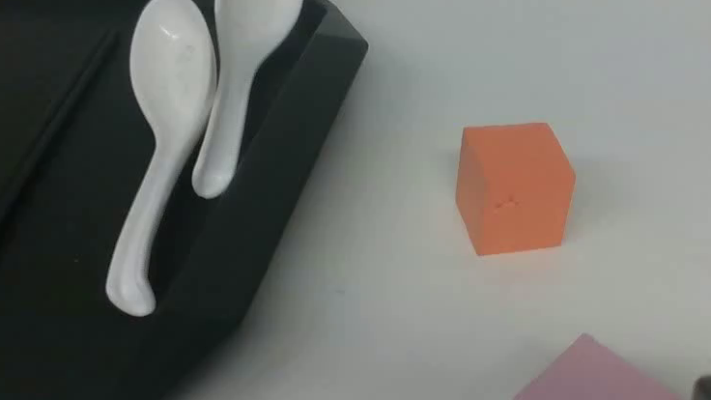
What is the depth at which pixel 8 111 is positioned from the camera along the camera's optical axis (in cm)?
39.5

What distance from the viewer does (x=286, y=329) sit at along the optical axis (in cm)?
30.0

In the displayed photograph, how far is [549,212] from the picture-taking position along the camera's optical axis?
12.30 inches

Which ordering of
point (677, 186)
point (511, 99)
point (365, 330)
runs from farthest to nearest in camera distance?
point (511, 99) → point (677, 186) → point (365, 330)

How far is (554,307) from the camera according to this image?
0.998 feet

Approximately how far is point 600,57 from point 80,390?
0.942 ft

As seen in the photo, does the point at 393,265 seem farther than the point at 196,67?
No

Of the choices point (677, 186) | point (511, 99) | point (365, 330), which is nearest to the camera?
point (365, 330)

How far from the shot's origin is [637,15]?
462 millimetres

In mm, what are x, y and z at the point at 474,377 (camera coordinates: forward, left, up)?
(282, -39, -58)

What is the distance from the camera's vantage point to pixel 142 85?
0.381m

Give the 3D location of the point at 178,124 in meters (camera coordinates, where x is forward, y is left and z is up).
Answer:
(0.364, 0.071, 0.030)

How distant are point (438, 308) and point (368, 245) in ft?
0.134

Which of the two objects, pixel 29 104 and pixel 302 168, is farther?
pixel 29 104

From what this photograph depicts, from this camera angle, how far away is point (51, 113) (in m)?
0.393

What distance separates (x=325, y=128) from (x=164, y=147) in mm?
63

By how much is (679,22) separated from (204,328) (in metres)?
0.314

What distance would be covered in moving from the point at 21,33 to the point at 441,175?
0.732ft

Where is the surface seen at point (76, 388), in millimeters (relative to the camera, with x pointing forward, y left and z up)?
(282, 86, -59)

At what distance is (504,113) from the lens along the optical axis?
39.7cm

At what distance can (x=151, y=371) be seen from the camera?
0.268m

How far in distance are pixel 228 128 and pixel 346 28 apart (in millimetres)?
82
